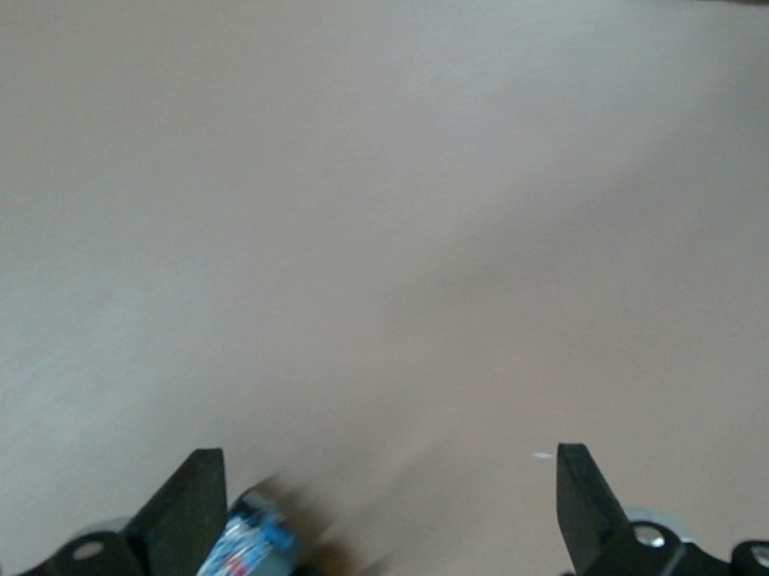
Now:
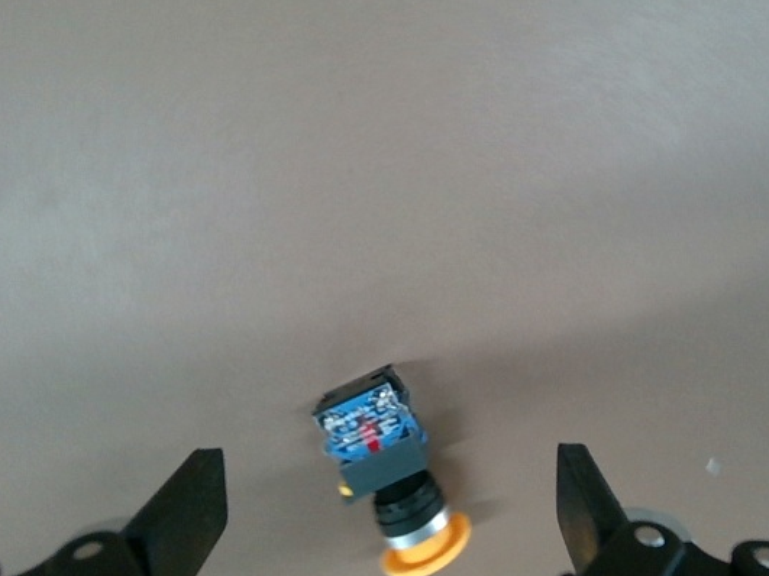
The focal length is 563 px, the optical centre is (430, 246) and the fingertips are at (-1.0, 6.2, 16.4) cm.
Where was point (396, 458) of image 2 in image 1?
[263, 574]
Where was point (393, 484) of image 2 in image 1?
out of view
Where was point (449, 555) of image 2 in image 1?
out of view
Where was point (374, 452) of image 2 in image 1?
out of view
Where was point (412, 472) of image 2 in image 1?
out of view
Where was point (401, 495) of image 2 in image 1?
out of view
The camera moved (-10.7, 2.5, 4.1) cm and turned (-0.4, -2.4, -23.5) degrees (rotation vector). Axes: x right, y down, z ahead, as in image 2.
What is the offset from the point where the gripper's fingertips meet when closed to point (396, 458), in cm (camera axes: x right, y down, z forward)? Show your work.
In image 1: (263, 574)
Lens distortion: small
Without the rotation = (263, 574) rotated by (0.4, 2.4, 23.5) degrees = (175, 477)
Shift in x = 175 - 396 = -221 px
Pixels from centre = 175 - 430 = -255 px
Depth = (focal length * move right - pixels from centre * move ahead) / shift = (563 * (-10.7) - (-255) * 4.1) / (-221) = (-6024.1 - (-1045.5)) / (-221) = -4978.6 / (-221) = 22.5 cm
Right of the camera = (x - centre x) * depth / focal length = (396 - 430) * 22.5 / 563 = -1.4 cm
Down from the camera = (y - centre y) * depth / focal length = (458 - 246) * 22.5 / 563 = 8.5 cm
Offset = (right, down, depth) - fingertips = (-1.4, 8.5, 22.5) - (-1.0, 6.2, 16.4) = (-0.4, 2.3, 6.1) cm
Between the fingers? no
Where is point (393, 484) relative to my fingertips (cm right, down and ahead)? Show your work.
In image 1: out of view, so can't triangulate
Depth by eye ≈ 22.6 cm
Right of the camera = (x - centre x) * depth / focal length = (393 - 430) * 22.6 / 563 = -1.5 cm
Down from the camera = (y - centre y) * depth / focal length = (484 - 246) * 22.6 / 563 = 9.6 cm
Offset = (right, down, depth) - fingertips = (-1.5, 9.6, 22.6) - (-1.0, 6.2, 16.4) = (-0.5, 3.4, 6.2) cm
Between the fingers? no
